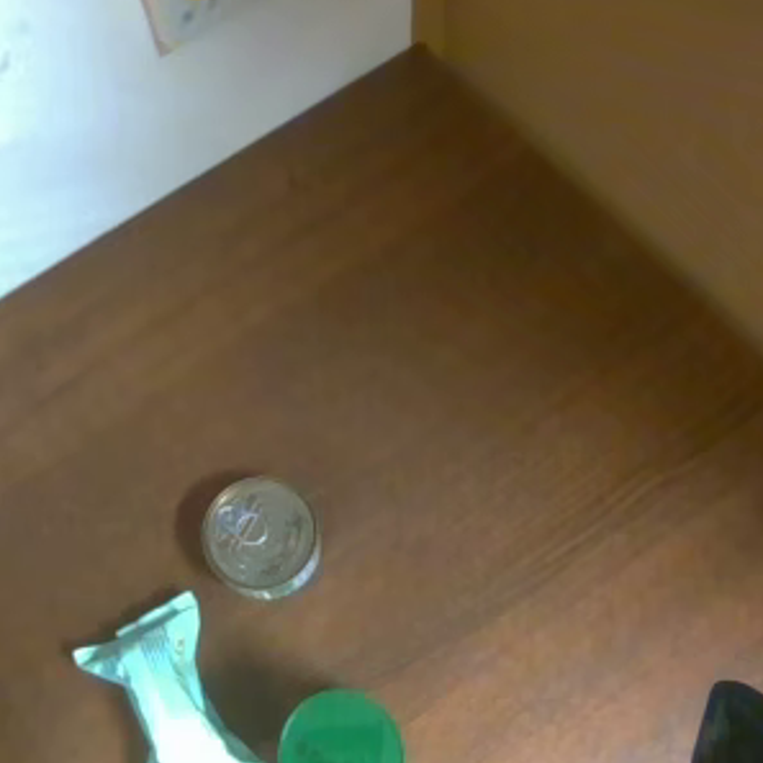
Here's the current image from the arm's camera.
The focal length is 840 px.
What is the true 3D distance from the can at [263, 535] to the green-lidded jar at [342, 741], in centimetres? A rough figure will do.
That's roughly 14 cm.
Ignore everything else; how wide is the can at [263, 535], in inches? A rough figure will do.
About 3 in across.
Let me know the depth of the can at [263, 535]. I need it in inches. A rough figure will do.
Somewhere near 21 in.
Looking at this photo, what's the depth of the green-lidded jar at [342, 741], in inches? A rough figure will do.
Somewhere near 17 in.
